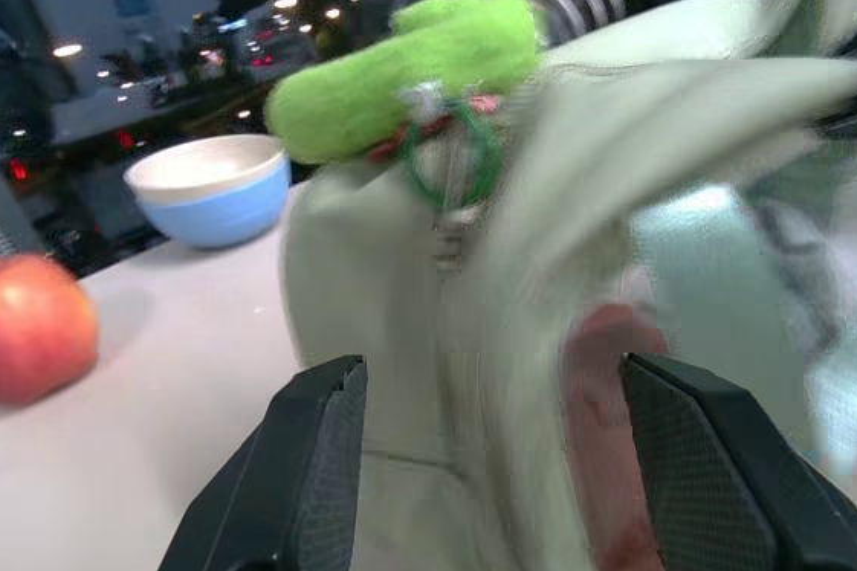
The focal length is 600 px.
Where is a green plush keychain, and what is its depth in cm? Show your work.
Location: (462, 41)
Endpoints: (269, 128), (535, 17)
Apparent size = sqrt((535 - 269)^2 + (128 - 17)^2) = 288 px
Actual size ≈ 7.0 cm
Distance = focal length * actual size / apparent size = 600 * 7.0 / 288 = 14.6 cm
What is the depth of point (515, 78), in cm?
13.7
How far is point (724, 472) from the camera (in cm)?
6.7
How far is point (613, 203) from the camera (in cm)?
9.9
